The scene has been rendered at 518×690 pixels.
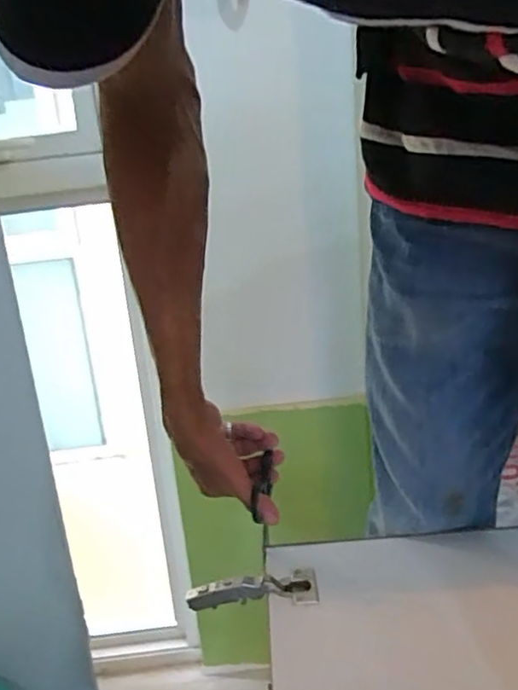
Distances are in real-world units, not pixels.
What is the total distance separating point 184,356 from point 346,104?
2.154ft

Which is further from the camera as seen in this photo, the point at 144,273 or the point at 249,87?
the point at 249,87

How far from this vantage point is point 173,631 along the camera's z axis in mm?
1114

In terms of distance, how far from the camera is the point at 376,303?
0.574m

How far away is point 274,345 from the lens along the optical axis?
0.969 m

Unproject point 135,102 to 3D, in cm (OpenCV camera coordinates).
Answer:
(-8.2, -15.5, 41.6)

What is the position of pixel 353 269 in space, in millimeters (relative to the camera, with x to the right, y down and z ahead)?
(153, -115, 1010)

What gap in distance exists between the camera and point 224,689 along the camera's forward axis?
39.70 inches

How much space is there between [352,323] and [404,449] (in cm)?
43.7

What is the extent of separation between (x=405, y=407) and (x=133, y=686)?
0.829 meters

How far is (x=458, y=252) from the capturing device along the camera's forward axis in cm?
51.2

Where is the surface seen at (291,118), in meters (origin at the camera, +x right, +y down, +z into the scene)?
(0.047, -0.337, 0.985)

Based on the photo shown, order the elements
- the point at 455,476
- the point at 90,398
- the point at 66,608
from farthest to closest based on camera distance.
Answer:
the point at 90,398 > the point at 66,608 > the point at 455,476

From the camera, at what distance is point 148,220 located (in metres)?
0.454

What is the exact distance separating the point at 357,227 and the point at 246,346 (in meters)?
0.266

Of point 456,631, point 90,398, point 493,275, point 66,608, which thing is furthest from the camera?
point 90,398

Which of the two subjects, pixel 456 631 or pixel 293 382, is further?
pixel 293 382

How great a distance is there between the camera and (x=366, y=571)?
54.0cm

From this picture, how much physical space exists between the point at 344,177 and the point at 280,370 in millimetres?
321

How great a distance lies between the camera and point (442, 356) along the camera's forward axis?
0.537 m

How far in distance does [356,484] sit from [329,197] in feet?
1.574

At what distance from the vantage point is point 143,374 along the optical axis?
1072mm

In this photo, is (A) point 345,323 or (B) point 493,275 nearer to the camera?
(B) point 493,275
